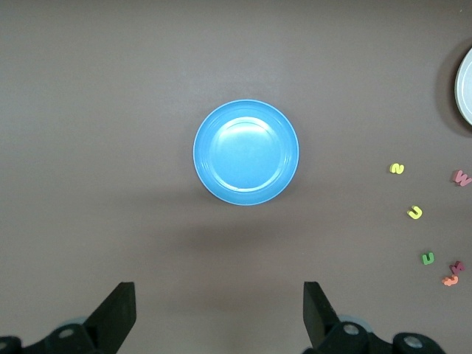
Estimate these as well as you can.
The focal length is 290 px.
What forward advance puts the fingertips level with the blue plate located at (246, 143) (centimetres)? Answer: Something like 39.2cm.
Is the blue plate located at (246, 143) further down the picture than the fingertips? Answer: No.
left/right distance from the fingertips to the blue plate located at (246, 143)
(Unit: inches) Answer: Maybe 1.0in right.
